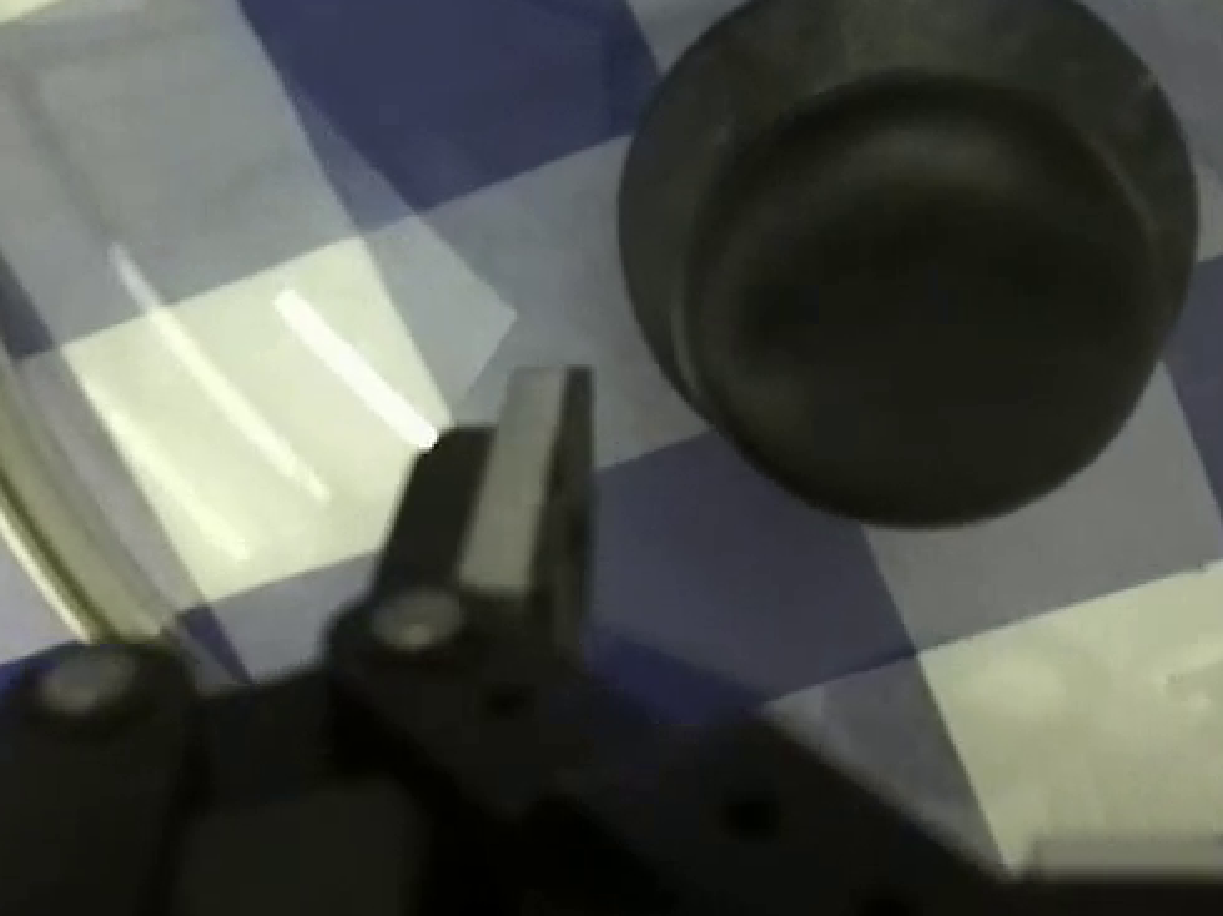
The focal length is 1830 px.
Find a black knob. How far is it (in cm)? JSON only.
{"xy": [909, 170], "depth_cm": 16.0}
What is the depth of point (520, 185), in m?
0.221
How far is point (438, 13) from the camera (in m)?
0.215
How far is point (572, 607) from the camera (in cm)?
13.0
